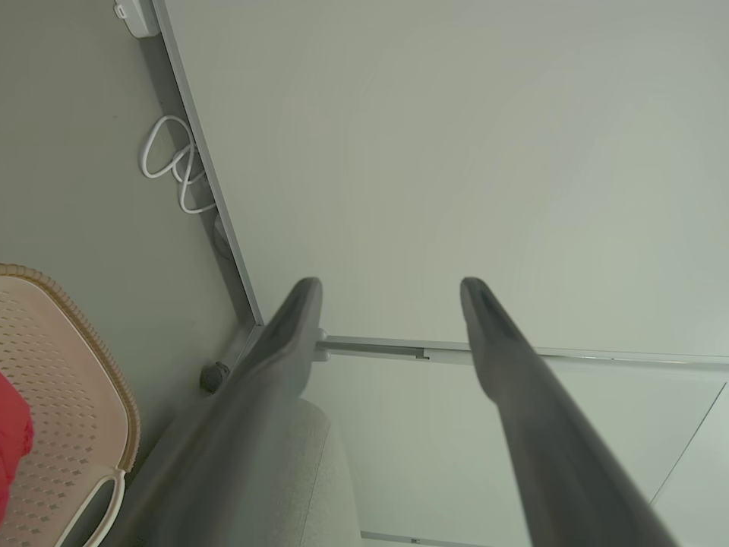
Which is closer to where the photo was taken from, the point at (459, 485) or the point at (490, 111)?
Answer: point at (490, 111)
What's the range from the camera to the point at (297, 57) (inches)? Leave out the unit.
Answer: 23.8
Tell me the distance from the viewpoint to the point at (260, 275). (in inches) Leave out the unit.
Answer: 35.5
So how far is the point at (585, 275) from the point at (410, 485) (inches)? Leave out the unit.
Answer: 40.0
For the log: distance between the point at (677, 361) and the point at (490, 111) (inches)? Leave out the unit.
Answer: 29.8
